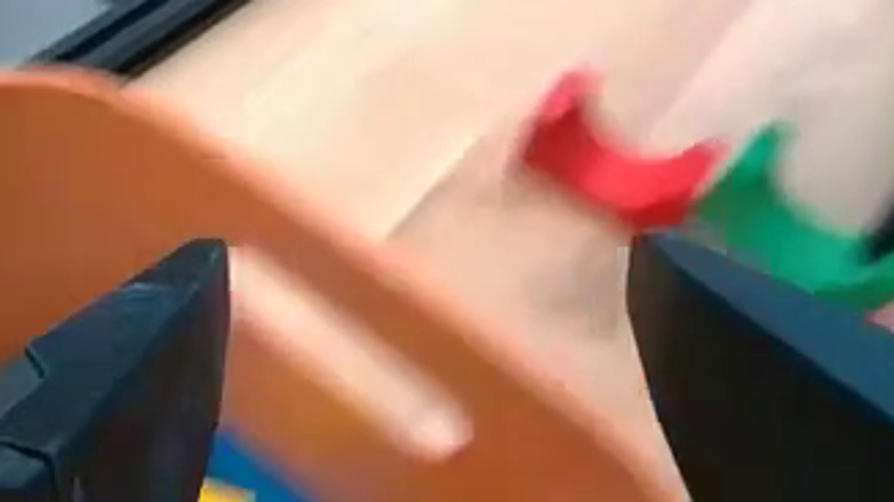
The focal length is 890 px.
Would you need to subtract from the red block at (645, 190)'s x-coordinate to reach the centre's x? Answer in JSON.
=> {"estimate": "yes"}
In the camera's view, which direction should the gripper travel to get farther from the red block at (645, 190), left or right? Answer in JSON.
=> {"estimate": "left"}
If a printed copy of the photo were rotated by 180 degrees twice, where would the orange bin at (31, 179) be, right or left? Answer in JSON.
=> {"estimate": "left"}
